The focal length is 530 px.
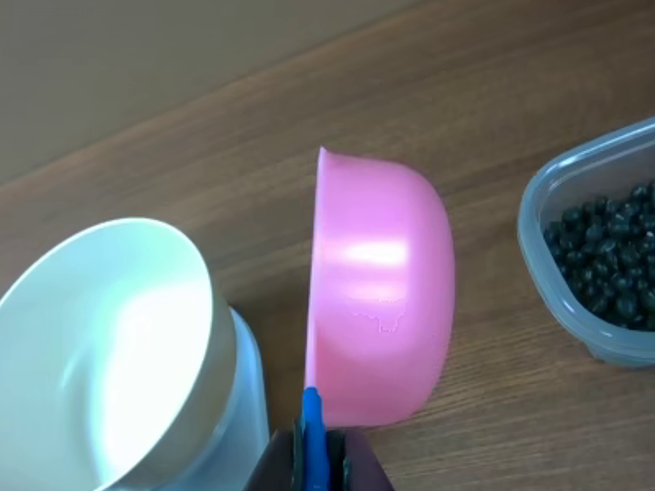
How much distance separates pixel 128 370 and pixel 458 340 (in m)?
0.21

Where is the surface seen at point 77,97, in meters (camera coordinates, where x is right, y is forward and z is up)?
(-0.254, 0.540, 0.150)

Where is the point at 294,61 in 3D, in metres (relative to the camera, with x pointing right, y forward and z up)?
(-0.033, 0.534, 0.183)

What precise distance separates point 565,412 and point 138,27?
18.41 inches

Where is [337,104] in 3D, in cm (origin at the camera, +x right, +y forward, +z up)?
(0.8, 47.7, 12.5)

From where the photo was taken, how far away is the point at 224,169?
483 millimetres

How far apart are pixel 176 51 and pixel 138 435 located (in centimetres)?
36.5

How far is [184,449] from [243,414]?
57 millimetres

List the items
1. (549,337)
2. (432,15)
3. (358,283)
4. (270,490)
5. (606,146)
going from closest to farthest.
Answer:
(270,490), (358,283), (606,146), (549,337), (432,15)

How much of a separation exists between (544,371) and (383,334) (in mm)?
231

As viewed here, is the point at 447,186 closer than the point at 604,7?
Yes

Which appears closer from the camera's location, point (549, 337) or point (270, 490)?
point (270, 490)

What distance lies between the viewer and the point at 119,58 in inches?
20.20

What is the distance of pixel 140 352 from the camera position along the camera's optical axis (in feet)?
1.15

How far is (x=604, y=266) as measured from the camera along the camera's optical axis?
25.7 centimetres

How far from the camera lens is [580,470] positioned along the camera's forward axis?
0.26 meters

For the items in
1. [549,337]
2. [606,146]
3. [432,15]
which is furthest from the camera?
[432,15]

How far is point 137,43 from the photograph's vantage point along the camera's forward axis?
0.50 meters

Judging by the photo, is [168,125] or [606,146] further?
[168,125]

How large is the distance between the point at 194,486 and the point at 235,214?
220 millimetres

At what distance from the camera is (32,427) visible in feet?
1.04

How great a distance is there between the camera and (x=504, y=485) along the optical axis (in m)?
0.27

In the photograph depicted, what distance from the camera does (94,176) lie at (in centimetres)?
55.1
